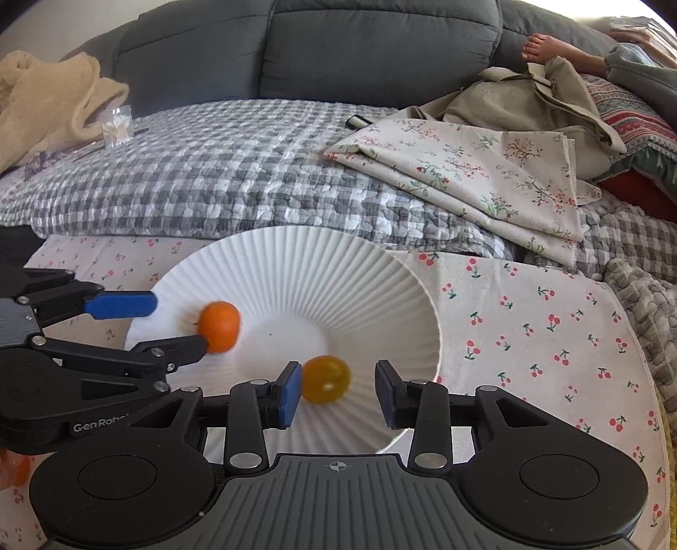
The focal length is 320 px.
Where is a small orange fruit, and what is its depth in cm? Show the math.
Location: (219, 320)
Edge pixels: (218, 301), (218, 353)
Apparent span = 353 − 301 = 52 px
Physical span ≈ 3.6 cm
Depth = focal length × physical span ÷ apparent span = 320 × 3.6 ÷ 52 = 22.2 cm
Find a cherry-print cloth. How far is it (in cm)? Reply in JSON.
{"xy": [551, 336], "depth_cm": 22.4}
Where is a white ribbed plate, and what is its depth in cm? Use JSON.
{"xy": [309, 291], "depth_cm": 25.2}
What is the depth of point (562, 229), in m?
0.267
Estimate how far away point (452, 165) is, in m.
0.344
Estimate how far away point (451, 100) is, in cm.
56.3
